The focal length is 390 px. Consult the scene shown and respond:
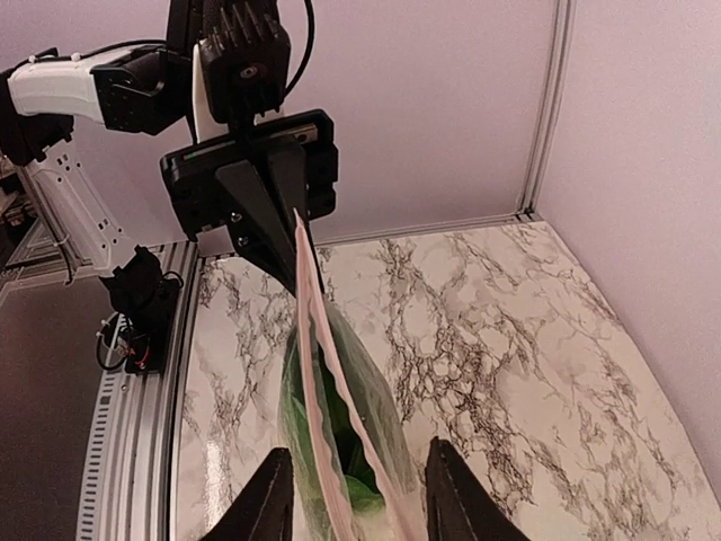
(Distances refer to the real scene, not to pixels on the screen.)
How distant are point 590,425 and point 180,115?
0.588 metres

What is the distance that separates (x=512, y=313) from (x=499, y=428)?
0.202 m

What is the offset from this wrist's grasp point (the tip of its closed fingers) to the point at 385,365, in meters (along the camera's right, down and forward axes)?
(0.047, 0.084, 0.434)

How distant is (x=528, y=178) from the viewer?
2.555 feet

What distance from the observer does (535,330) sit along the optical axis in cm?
55.2

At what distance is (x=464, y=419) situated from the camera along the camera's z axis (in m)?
0.459

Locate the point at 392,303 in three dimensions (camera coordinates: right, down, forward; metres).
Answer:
(0.066, 0.057, 0.612)

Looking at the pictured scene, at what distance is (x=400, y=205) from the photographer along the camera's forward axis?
0.785 m

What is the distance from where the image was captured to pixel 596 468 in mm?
382

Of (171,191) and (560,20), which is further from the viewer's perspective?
(560,20)

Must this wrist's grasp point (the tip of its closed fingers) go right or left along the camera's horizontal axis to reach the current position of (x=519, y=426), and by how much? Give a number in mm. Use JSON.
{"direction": "right", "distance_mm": 217}

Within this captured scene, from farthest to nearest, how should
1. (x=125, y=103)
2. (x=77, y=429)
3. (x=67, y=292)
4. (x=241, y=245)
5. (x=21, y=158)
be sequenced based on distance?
(x=67, y=292)
(x=77, y=429)
(x=21, y=158)
(x=125, y=103)
(x=241, y=245)

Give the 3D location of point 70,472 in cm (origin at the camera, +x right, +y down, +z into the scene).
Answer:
(-39.3, 28.7, 39.2)

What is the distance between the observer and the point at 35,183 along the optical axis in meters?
0.364

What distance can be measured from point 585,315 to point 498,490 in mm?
338

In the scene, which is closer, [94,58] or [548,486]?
[94,58]

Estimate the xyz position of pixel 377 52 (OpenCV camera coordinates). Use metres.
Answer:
(0.045, -0.358, 0.579)

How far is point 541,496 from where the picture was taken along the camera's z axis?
1.212 ft

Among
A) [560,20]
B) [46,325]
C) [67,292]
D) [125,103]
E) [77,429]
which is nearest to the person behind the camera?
[125,103]

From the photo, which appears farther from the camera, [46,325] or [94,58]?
[46,325]

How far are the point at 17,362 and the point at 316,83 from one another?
75.0 centimetres

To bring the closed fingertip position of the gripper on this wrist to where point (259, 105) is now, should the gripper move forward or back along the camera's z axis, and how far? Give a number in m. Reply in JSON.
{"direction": "forward", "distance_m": 0.073}

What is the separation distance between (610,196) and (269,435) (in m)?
0.651

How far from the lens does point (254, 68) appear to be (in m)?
0.140

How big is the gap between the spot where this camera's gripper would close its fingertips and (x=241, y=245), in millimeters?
152

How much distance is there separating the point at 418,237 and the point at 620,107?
441mm

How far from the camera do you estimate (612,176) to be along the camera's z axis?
0.545 m
